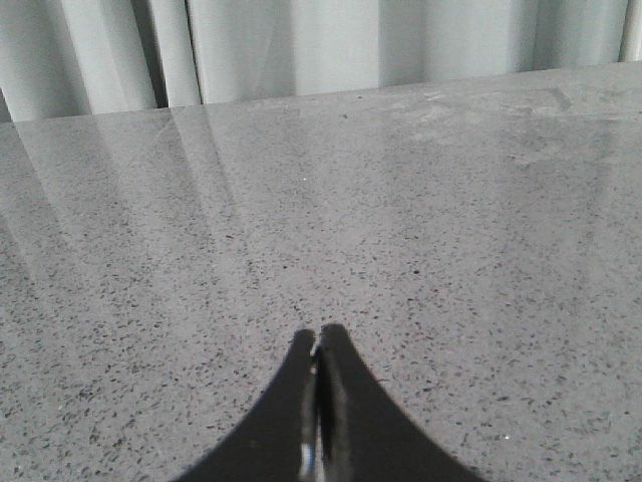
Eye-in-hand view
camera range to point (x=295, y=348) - 4.0 inches
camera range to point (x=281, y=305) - 10.5 inches
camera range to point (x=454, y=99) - 22.5 inches
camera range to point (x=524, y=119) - 19.0 inches
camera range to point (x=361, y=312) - 10.0 inches
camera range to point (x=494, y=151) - 16.6 inches
